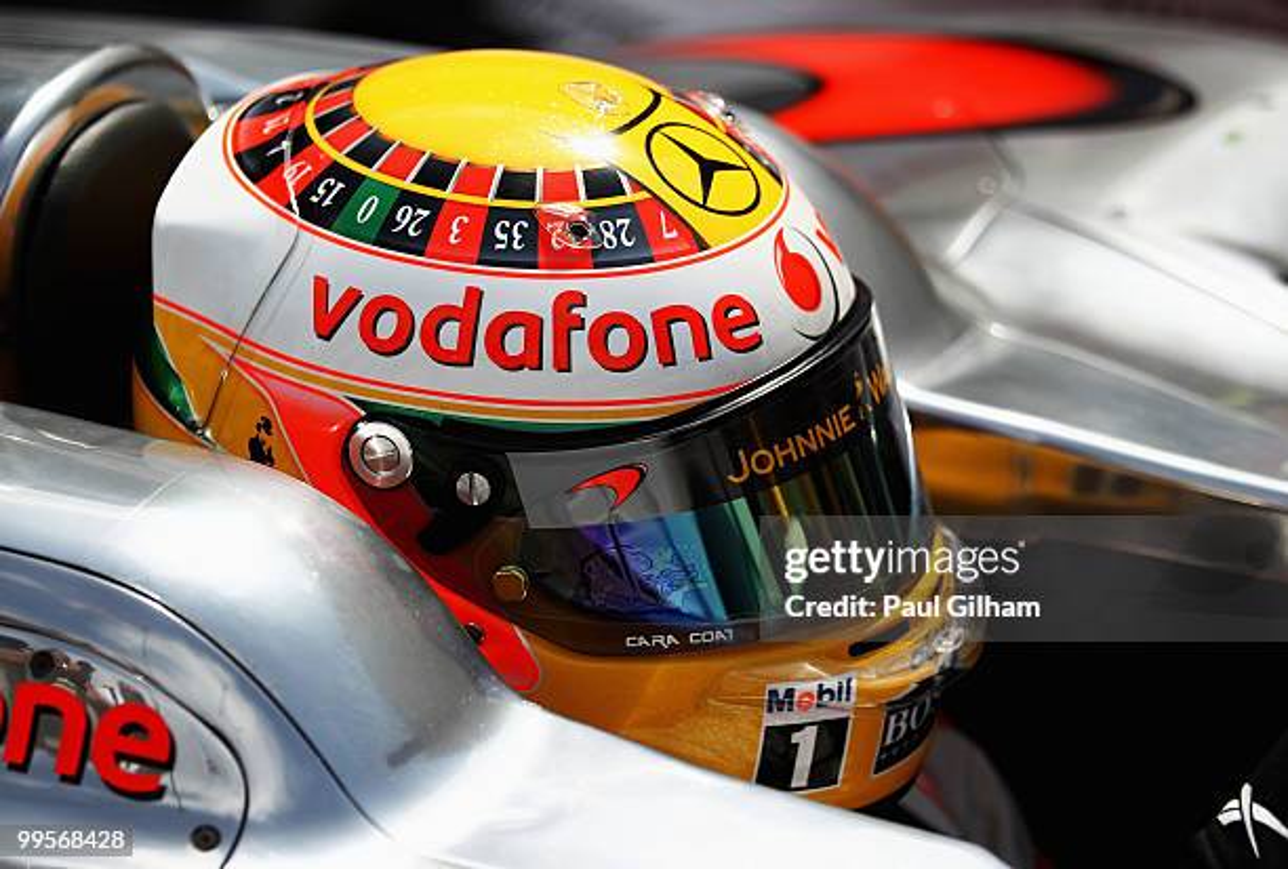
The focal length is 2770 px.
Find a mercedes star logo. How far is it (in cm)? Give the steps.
Position in the image: (703, 169)
Opposite edges: (649, 133), (758, 203)
Span in the image = sqrt((758 - 649)^2 + (203 - 133)^2) = 130 px
Real span ≈ 4.5 cm
Depth = focal length * real span / span in the image = 2770 * 4.5 / 130 = 95.9 cm
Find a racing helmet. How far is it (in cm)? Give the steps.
Position in the image: (569, 392)
Opposite edges: (228, 114), (935, 695)
Span in the image = sqrt((935 - 228)^2 + (695 - 114)^2) = 915 px
Real span ≈ 30.7 cm
Depth = focal length * real span / span in the image = 2770 * 30.7 / 915 = 92.9 cm
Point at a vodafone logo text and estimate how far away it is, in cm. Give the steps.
Position in the image: (533, 331)
Opposite edges: (314, 322), (760, 339)
Span in the image = sqrt((760 - 314)^2 + (339 - 322)^2) = 446 px
Real span ≈ 14.7 cm
Depth = focal length * real span / span in the image = 2770 * 14.7 / 446 = 91.3 cm
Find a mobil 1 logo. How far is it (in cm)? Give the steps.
Position in the image: (805, 733)
Opposite edges: (781, 790), (828, 680)
Span in the image = sqrt((828 - 781)^2 + (790 - 680)^2) = 120 px
Real span ≈ 4.1 cm
Depth = focal length * real span / span in the image = 2770 * 4.1 / 120 = 94.6 cm
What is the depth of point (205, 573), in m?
0.83
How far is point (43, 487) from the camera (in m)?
0.84
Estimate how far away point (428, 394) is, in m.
0.91
